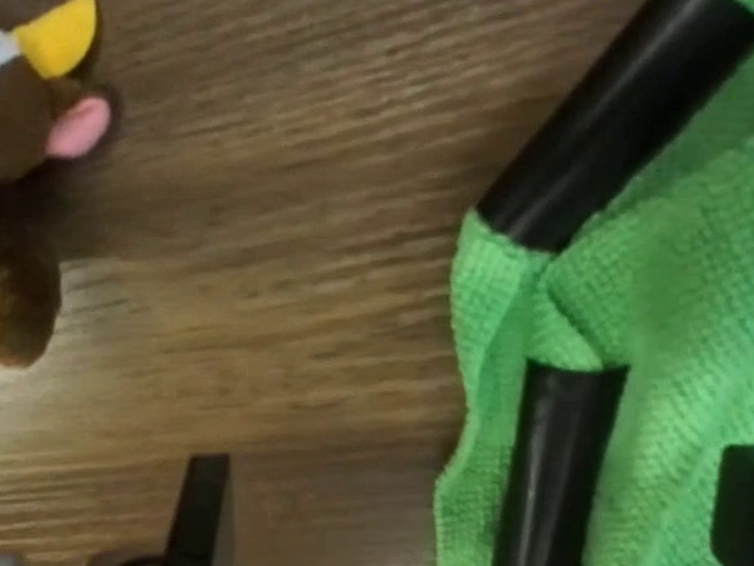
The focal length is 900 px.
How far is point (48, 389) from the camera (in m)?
0.21
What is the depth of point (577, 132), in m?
0.15
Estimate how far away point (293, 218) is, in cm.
17.7
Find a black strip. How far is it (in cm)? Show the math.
Pixel: (693, 33)
Opposite edges: (580, 82), (659, 150)
Size in the image = √((659 - 580)² + (150 - 82)²) = 104 px
Physical size ≈ 1.7 cm
Distance = focal length × physical size / size in the image = 900 × 1.7 / 104 = 14.7 cm
